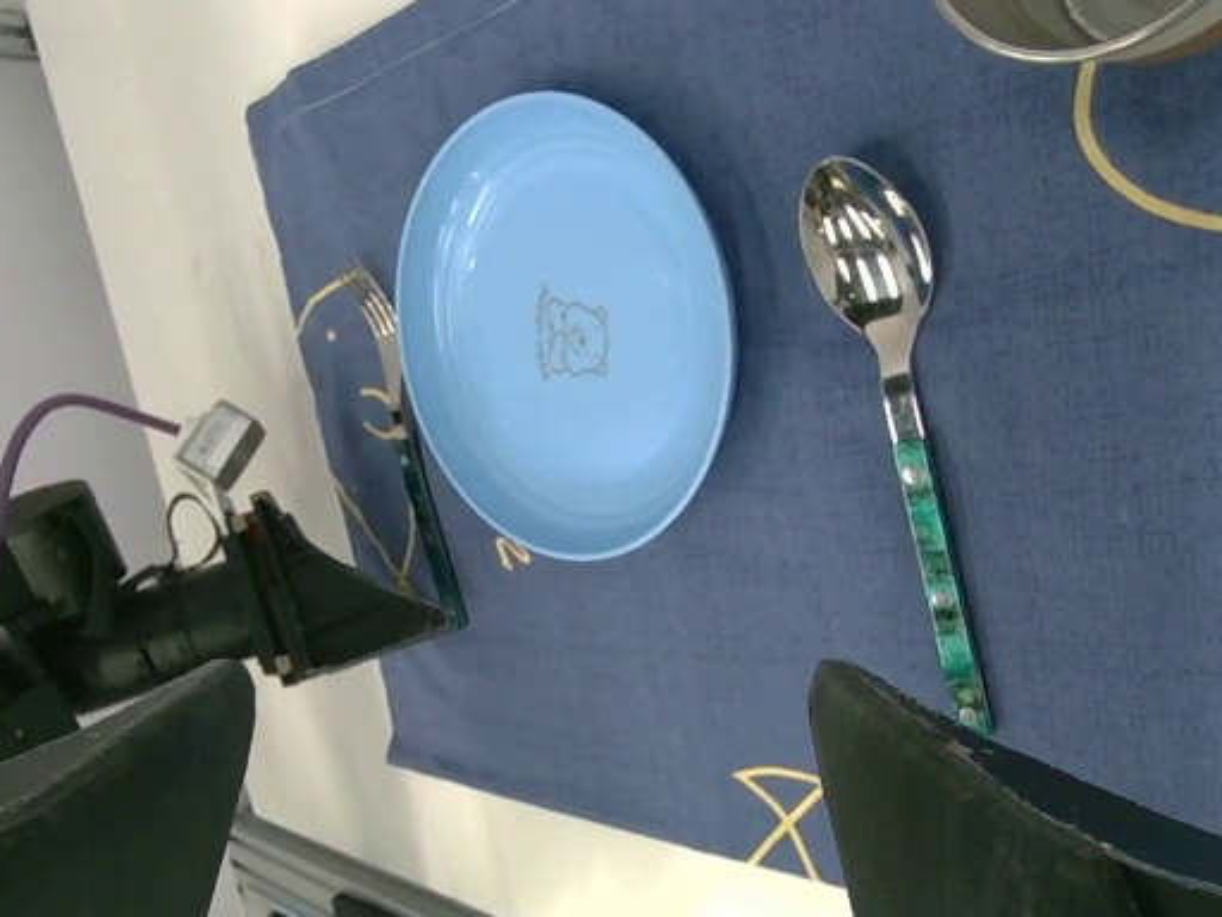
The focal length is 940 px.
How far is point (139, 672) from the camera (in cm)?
47.6
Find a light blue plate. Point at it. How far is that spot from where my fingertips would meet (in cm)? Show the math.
Where the fingertips would meet: at (529, 670), depth ≈ 14.9 cm
Light blue plate: at (562, 285), depth ≈ 42.1 cm
Forward = object depth − fingertip depth = 42.1 − 14.9 = 27.2 cm
Right of the fingertips ≈ 0.8 cm
Down from the fingertips ≈ -13.6 cm
Straight-line distance = √(forward² + right² + down²) = √(27.2² + 0.8² + (-13.6)²) = 30.4 cm
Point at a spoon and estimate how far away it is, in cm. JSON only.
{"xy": [858, 230], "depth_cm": 30.3}
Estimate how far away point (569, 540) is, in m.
0.439
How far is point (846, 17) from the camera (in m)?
0.305
